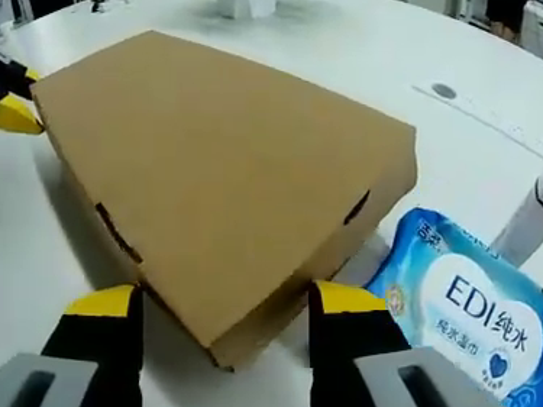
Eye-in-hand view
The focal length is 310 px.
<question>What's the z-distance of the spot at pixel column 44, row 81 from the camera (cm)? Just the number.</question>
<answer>20.8</answer>
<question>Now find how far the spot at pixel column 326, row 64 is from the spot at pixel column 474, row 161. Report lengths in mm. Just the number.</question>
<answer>254</answer>
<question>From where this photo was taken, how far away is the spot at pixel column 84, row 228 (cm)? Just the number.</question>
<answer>21.9</answer>
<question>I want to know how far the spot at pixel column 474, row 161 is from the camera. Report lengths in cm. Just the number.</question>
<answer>27.6</answer>
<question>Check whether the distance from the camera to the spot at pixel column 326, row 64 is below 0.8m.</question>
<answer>yes</answer>
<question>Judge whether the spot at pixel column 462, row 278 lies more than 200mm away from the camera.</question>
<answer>no</answer>
